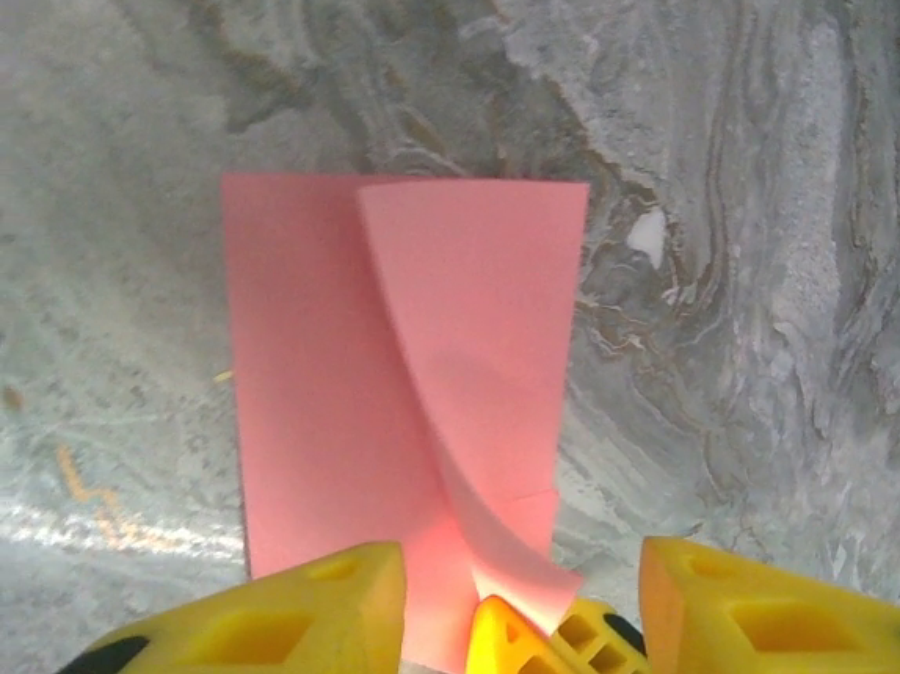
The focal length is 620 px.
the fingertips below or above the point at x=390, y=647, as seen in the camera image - Above
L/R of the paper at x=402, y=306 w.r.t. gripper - Left
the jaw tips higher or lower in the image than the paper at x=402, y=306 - Lower
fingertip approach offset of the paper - 3 in
